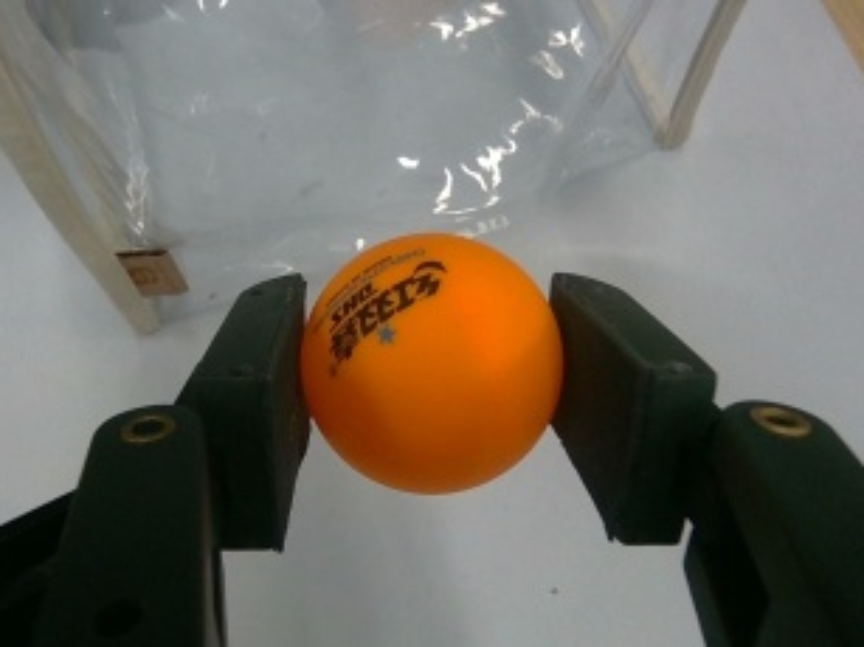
With the gripper opened to 2.4 inches, will the small orange ball fit between the fingers? Return a boolean.
True
Between the small orange ball at (432, 355) and the small tag at (150, 265), how far is it, in inches? No need to be exact.
6
